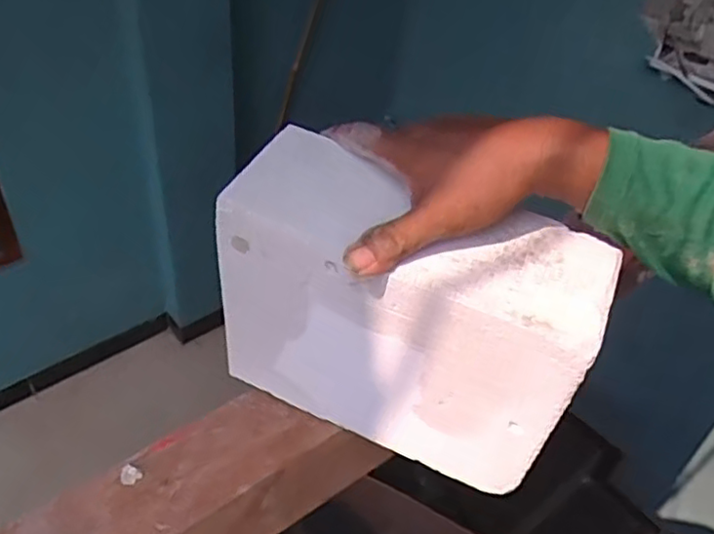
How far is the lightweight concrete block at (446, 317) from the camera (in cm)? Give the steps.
Endpoints: (216, 200), (593, 364)
Real size ≈ 30.5 cm
Apparent size = √((593 - 216)² + (364 - 200)²) = 411 px
Focal length ≈ 670 px
Distance from the camera = focal length · real size / apparent size = 670 · 30.5 / 411 = 49.7 cm
